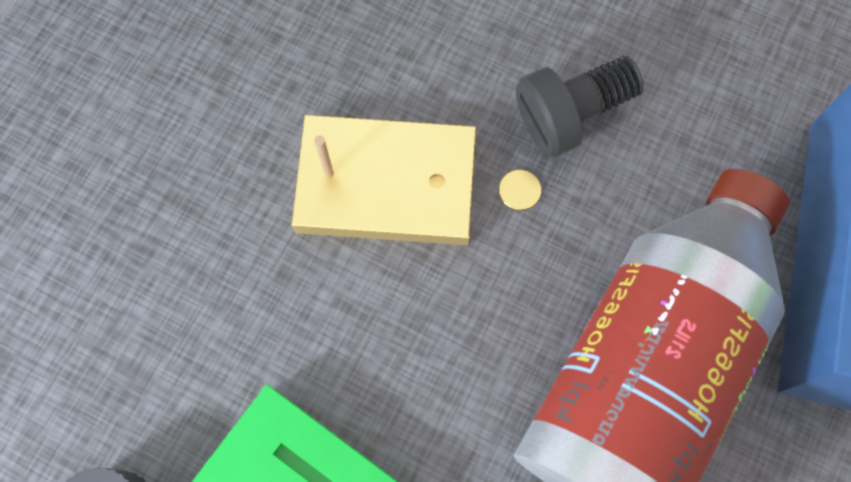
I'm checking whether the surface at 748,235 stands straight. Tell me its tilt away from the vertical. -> Approximately 55 degrees
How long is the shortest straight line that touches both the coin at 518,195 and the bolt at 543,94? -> Approximately 11 millimeters
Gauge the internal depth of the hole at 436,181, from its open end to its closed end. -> Approximately 4 millimeters
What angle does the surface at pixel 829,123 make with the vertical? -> Approximately 0 degrees
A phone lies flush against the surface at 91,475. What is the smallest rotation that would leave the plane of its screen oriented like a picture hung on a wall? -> Approximately 90 degrees
